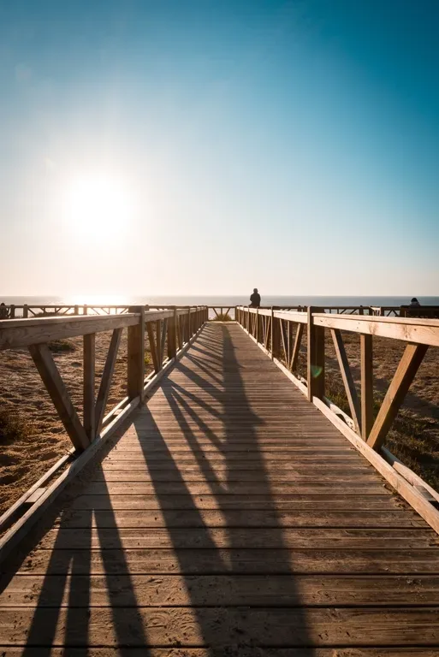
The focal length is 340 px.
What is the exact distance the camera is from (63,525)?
1.85 metres

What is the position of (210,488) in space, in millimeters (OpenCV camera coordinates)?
(-56, 1053, 2252)

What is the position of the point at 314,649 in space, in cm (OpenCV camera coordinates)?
(33, 113, 120)

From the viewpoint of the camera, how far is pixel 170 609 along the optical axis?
135cm

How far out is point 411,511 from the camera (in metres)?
2.01

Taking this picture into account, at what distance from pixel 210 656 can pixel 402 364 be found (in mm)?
1760

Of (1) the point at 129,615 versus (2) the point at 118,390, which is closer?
(1) the point at 129,615

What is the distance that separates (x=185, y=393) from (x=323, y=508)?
9.95ft

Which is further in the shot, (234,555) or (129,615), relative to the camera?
(234,555)

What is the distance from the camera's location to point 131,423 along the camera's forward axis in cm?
357

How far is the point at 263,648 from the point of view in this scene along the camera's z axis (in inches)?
47.4

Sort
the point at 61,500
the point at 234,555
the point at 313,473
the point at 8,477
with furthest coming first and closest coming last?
the point at 8,477
the point at 313,473
the point at 61,500
the point at 234,555

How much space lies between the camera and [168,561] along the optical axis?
1598 mm

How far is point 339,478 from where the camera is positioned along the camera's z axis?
94.8 inches

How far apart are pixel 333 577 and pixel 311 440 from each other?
165 cm

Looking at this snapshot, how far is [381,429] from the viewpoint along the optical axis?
2514mm

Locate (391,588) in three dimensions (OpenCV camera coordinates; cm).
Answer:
(73, 111, 147)

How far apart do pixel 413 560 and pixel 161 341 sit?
4.87 meters

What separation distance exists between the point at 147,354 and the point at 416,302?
49.3ft

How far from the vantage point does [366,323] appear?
261 cm

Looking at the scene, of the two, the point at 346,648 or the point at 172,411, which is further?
the point at 172,411

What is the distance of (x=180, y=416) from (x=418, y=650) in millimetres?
2870

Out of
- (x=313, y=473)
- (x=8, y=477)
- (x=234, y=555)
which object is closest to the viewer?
(x=234, y=555)
